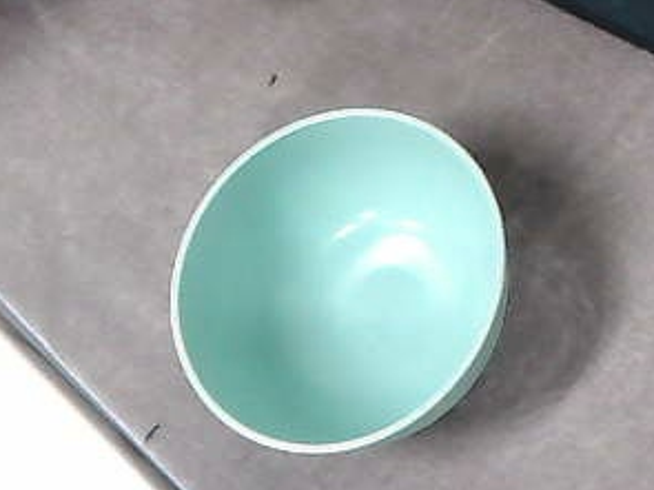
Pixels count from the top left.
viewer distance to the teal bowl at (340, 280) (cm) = 38.3
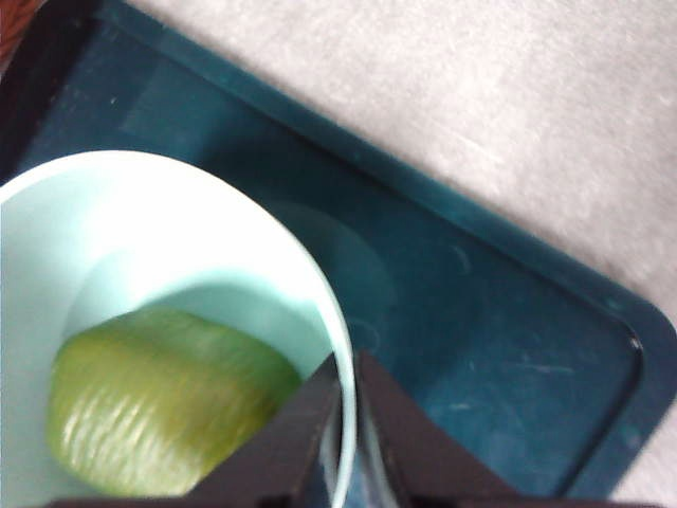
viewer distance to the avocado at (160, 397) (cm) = 12.8
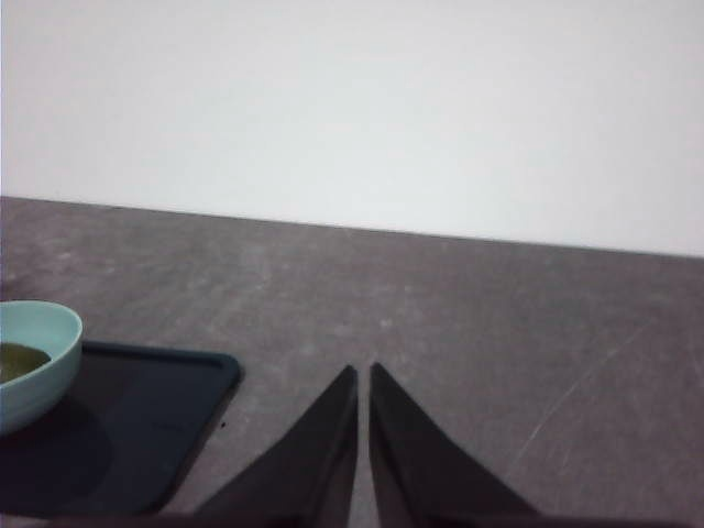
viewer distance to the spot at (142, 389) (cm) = 37.8
